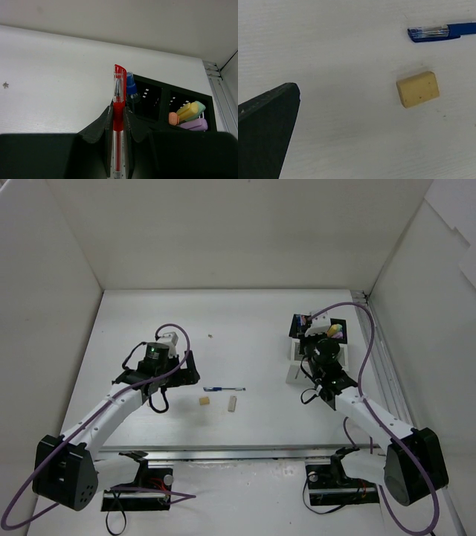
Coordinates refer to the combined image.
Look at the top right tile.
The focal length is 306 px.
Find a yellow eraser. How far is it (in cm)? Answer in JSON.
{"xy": [417, 89], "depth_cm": 25.4}
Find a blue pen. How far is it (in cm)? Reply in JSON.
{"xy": [466, 29], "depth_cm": 26.3}
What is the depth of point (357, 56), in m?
0.245
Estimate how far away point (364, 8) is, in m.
0.241
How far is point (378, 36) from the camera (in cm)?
24.8
